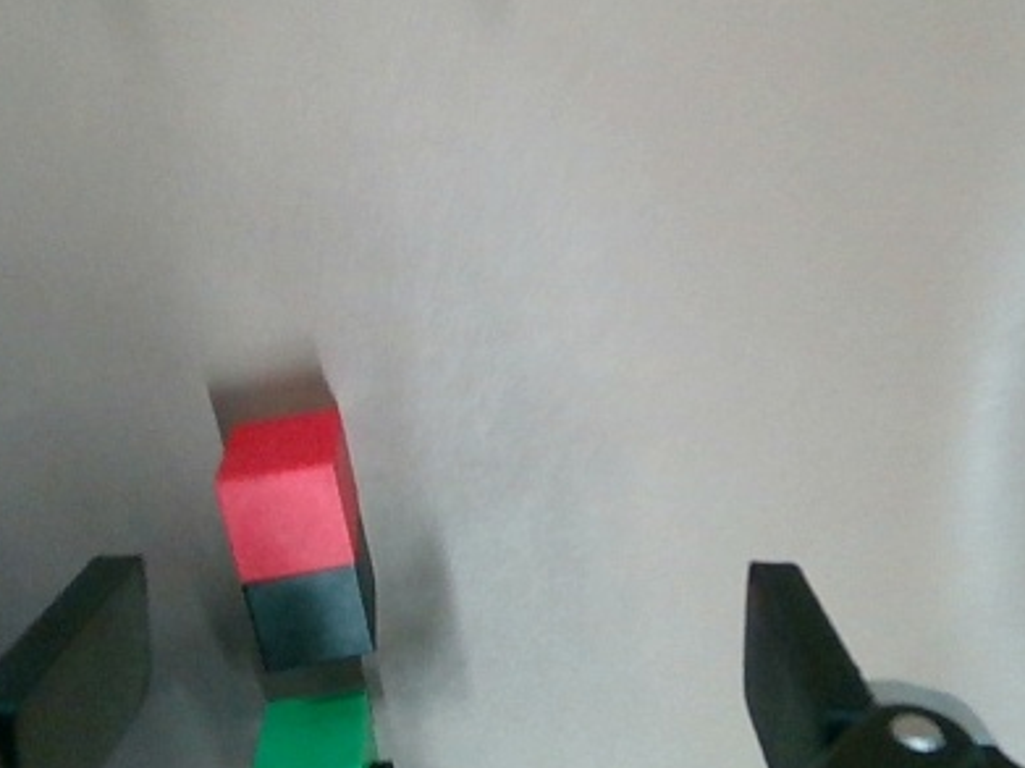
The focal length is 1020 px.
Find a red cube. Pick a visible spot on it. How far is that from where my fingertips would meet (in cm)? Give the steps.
Where the fingertips would meet: at (450, 625), depth ≈ 16.4 cm
Red cube: at (287, 494), depth ≈ 26.9 cm
Ahead = object depth - fingertip depth = 26.9 - 16.4 = 10.5 cm
Right of the fingertips ≈ -5.0 cm
Down from the fingertips ≈ 0.5 cm
Total distance = sqrt(ahead^2 + right^2 + down^2) = sqrt(10.5^2 + (-5.0)^2 + 0.5^2) = 11.6 cm
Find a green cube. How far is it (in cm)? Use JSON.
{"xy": [315, 748], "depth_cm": 30.5}
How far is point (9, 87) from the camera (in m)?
0.274
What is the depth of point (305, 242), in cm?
29.8
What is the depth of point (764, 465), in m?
0.341
